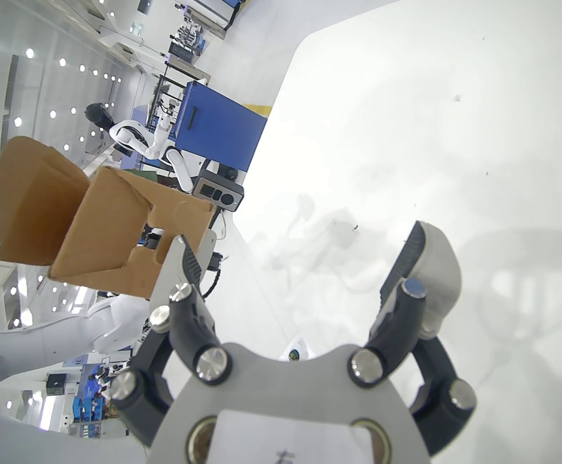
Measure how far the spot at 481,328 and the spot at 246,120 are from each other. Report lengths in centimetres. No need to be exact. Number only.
159
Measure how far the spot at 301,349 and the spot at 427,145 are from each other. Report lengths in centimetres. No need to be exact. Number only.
74
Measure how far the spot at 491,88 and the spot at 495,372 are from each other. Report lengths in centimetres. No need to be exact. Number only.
30
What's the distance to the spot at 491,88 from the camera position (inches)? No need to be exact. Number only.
9
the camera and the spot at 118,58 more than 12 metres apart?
no
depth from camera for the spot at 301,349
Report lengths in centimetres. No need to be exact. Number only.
75
